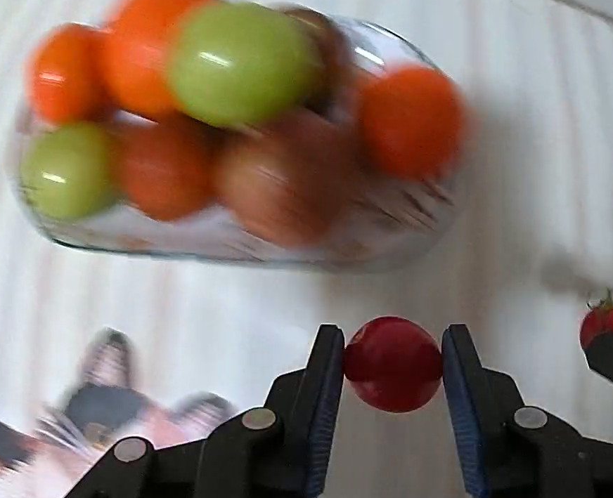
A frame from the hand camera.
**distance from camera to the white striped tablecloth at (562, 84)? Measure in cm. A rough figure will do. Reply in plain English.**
Close to 28 centimetres.

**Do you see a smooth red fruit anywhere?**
Yes.

